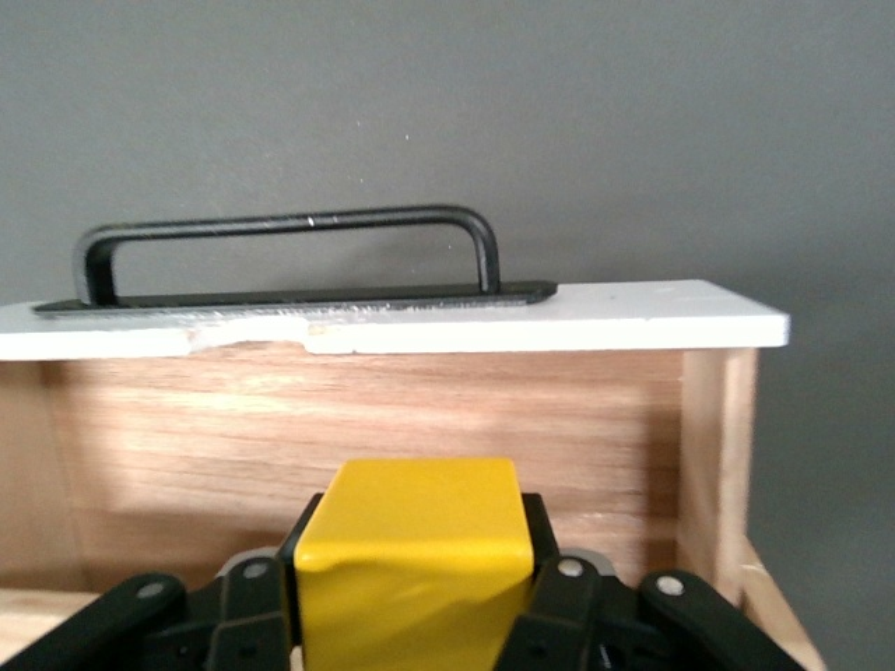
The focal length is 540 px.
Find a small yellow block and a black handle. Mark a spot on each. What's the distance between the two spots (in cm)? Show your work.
Small yellow block: at (414, 559), depth ≈ 11.7 cm
Black handle: at (94, 280), depth ≈ 20.7 cm
Gap across the image ≈ 14.8 cm
Depth gap = 20.7 - 11.7 = 9.0 cm
Total distance = √(gap across the image² + depth gap²) = √(14.8² + 9.0²) = 17.3 cm
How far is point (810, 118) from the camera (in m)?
0.30
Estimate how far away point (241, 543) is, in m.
0.26
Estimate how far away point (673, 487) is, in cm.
22.6
